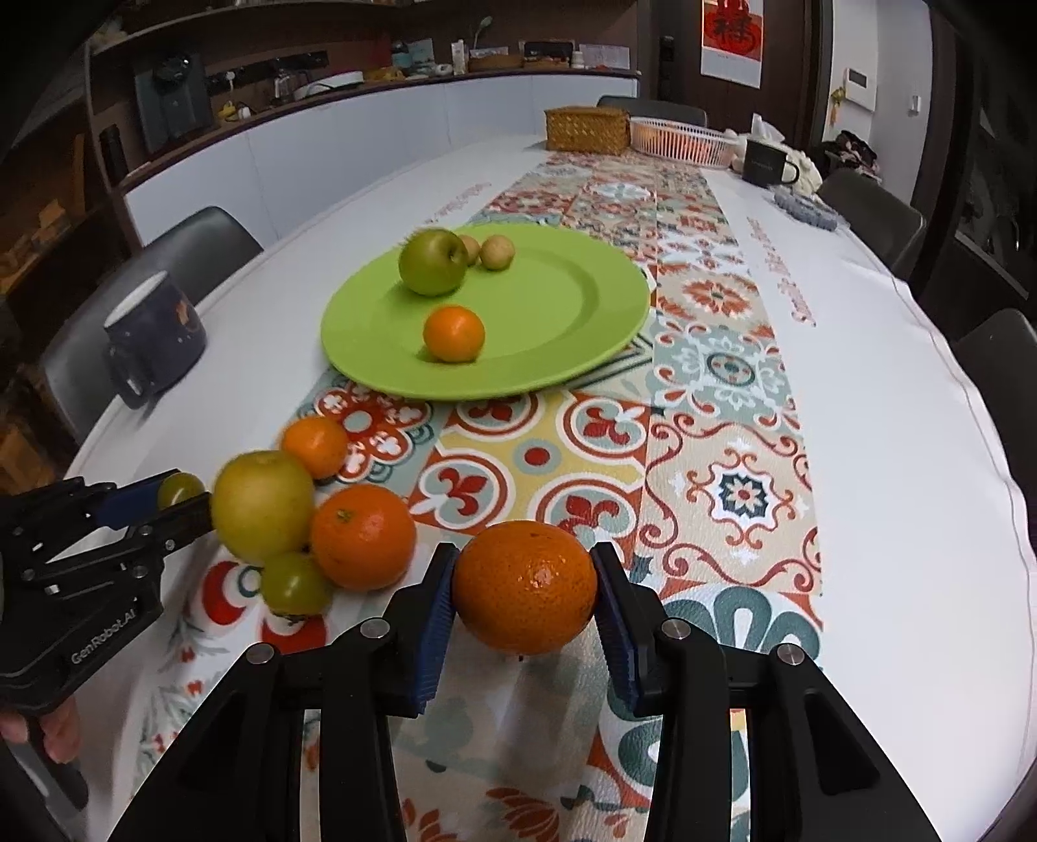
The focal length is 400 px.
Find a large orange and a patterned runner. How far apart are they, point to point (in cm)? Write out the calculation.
Large orange: at (525, 587), depth ≈ 9.4 cm
Patterned runner: at (726, 370), depth ≈ 21.7 cm
Difference across the image ≈ 14.6 cm
Depth difference = 21.7 - 9.4 = 12.3 cm
Distance = √(difference across the image² + depth difference²) = √(14.6² + 12.3²) = 19.1 cm
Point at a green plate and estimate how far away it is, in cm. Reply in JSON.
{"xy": [570, 324], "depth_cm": 23.8}
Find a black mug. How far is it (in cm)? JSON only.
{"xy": [765, 162], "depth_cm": 51.9}
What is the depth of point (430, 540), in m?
0.16
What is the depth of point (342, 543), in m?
0.12
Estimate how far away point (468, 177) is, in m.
0.53
